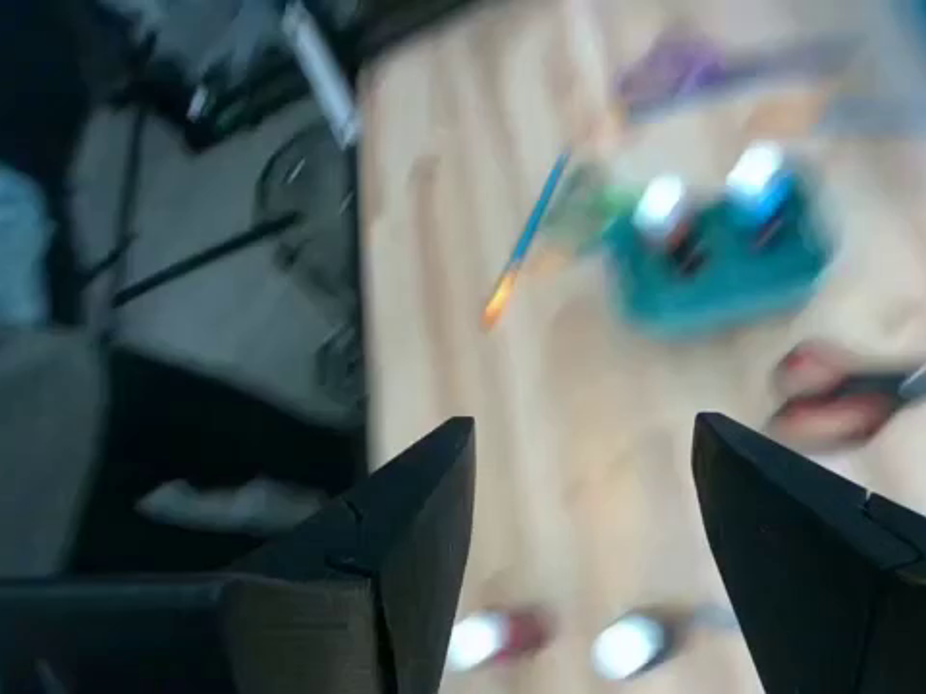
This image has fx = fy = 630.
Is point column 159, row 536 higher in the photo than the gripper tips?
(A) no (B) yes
A
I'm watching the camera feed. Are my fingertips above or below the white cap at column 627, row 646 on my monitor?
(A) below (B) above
B
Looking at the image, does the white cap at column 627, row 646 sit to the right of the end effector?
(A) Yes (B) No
A
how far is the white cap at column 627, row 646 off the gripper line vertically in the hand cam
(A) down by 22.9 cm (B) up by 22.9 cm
A
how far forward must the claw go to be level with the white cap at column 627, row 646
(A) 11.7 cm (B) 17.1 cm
B
